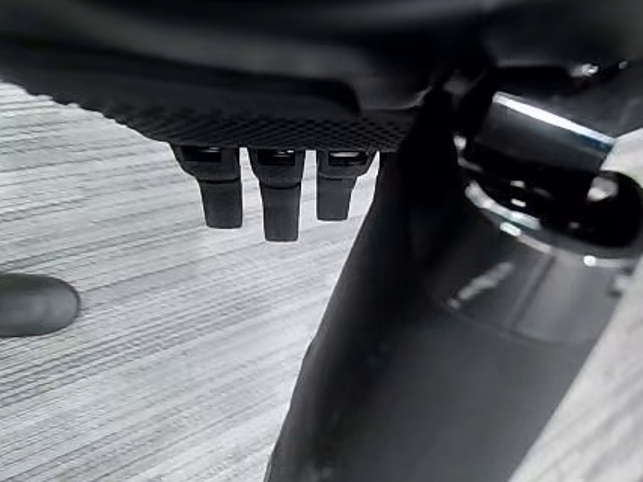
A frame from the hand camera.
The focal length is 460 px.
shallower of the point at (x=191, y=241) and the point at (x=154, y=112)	the point at (x=154, y=112)
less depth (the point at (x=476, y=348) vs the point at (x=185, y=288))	the point at (x=476, y=348)
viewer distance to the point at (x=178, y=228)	0.614 m
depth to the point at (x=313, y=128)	0.082 m
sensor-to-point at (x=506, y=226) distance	0.057 m
